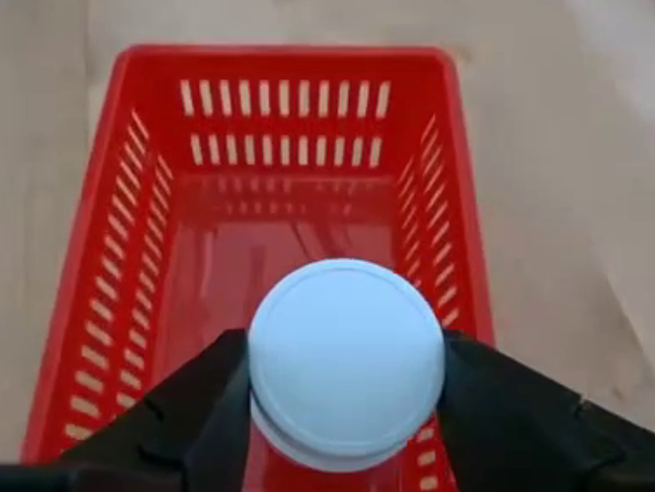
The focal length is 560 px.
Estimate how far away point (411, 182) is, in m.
0.207
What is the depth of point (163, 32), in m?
0.270
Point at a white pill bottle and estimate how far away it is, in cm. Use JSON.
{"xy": [347, 357], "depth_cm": 9.6}
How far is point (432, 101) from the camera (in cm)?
19.1
